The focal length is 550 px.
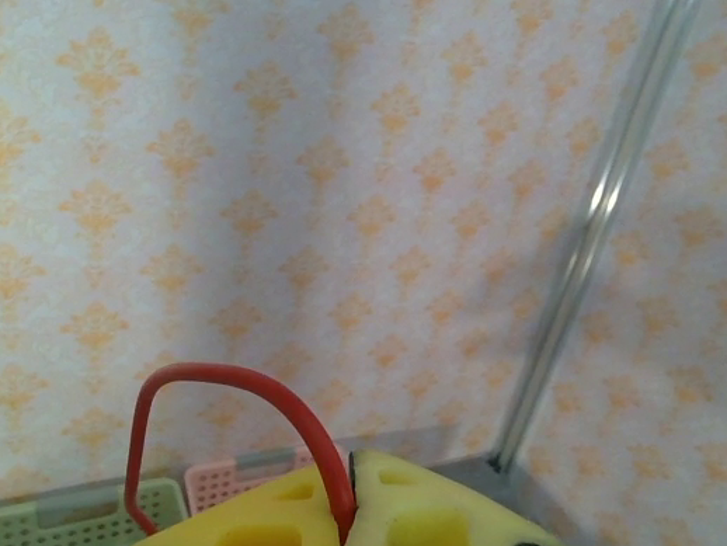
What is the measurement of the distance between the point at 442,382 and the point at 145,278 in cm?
45.8

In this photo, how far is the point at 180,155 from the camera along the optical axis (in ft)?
1.638

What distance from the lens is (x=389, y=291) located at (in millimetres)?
688

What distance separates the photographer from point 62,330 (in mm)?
516

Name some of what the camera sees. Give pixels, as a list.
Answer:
- red cable [228,374]

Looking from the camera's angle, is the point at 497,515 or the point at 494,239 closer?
the point at 497,515

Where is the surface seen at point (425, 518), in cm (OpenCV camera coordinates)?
(0.8, 3.2, 7.1)

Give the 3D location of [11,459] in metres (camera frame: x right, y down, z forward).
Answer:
(-0.360, 0.191, 0.547)

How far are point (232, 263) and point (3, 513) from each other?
346 millimetres

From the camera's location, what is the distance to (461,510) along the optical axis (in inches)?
2.78

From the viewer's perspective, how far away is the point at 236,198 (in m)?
0.542

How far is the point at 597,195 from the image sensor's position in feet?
2.532

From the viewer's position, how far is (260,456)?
27.51 inches

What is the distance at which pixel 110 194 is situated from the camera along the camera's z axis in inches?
19.10

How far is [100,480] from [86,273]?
259 mm

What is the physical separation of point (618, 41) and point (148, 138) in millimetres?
564

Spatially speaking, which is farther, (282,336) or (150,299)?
(282,336)
